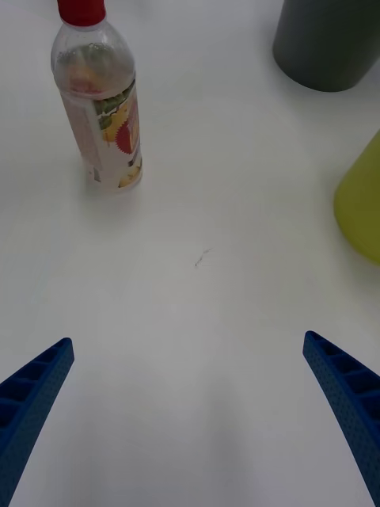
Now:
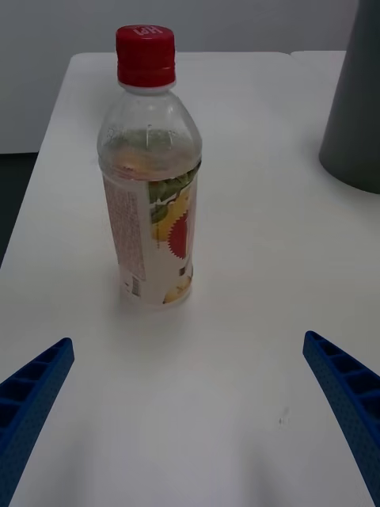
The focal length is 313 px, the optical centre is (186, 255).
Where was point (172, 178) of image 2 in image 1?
[110, 97]
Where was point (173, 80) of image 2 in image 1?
[104, 16]
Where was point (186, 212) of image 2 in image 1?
[126, 120]
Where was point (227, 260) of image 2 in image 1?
[173, 152]
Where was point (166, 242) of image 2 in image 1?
[114, 142]
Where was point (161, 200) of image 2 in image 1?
[106, 112]
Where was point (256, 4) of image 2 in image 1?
out of view
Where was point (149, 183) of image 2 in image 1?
[93, 101]
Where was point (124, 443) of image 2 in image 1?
[93, 278]
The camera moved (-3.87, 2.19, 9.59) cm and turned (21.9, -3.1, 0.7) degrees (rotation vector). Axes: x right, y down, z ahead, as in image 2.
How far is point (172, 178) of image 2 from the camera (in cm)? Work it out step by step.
Same point in image 1: (110, 97)
Lens distortion: small
Without the rotation = (110, 97) rotated by (-21.9, 3.1, -0.7) degrees = (134, 230)
Disparity in y = 230 - 178 = 52 px
Pixels from centre = 230 - 255 = -25 px
Depth = (focal length × move down - pixels from centre × move ahead) / disparity = (313 × 2.19 - (-25) × 9.59) / 52 = (685.47 - (-239.75)) / 52 = 925.22 / 52 = 17.8 cm
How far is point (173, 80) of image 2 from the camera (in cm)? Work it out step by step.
Same point in image 1: (104, 16)
Lens distortion: too large to triangulate
Depth by eye ≈ 16.7 cm
